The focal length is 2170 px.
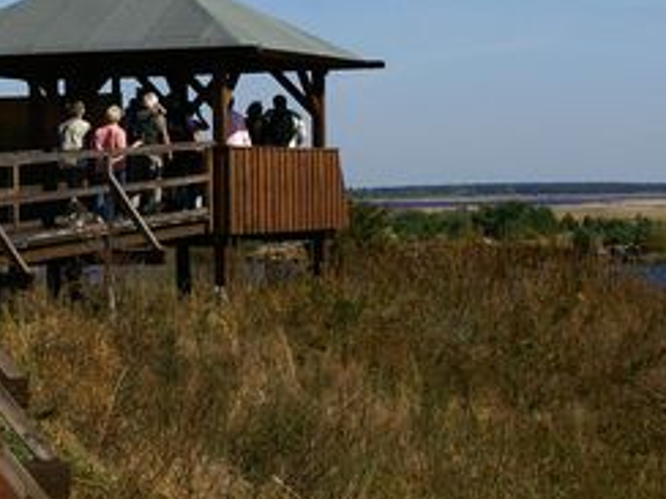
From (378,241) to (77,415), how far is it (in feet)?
53.8

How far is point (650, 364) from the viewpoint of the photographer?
20.4 m

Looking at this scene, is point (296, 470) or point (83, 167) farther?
point (83, 167)

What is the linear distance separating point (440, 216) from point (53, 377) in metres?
48.0

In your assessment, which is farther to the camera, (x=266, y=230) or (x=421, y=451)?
(x=266, y=230)

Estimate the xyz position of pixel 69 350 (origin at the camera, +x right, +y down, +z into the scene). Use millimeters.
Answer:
(-2000, 770, 16406)

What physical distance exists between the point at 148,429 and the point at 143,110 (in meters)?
12.3

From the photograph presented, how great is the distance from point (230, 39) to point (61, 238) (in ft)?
16.1

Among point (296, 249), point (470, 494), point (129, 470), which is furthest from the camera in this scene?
point (296, 249)

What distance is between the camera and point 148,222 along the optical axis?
23.8m

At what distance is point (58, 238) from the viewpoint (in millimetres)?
21525

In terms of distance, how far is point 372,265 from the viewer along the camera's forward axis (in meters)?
26.0

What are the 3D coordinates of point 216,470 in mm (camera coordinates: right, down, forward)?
(-659, 1255, 12334)

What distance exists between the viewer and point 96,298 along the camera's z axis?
70.1ft

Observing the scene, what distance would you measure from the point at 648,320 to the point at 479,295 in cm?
202

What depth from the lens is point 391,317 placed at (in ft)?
71.8

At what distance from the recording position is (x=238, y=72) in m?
27.2

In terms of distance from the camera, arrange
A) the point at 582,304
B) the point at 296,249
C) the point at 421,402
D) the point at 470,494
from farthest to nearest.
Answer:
the point at 296,249
the point at 582,304
the point at 421,402
the point at 470,494

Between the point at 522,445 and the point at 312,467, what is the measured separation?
11.0 feet

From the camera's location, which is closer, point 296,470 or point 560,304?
point 296,470

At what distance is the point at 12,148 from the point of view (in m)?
27.5

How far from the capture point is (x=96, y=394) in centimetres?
1440

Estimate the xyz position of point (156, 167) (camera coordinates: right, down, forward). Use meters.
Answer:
(-2.05, -0.95, 25.21)
